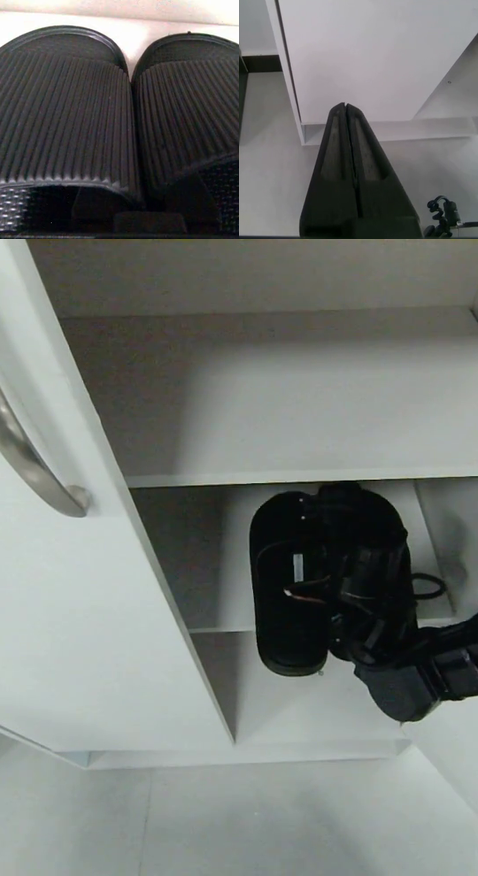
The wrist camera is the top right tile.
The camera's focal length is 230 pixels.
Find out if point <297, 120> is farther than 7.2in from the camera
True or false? true
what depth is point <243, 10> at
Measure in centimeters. approximately 40.8cm
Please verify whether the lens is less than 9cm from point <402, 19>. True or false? false
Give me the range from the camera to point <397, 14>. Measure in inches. approximately 8.7in
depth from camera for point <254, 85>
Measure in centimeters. approximately 52.8cm
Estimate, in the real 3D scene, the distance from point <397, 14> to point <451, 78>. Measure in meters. approximately 0.277m
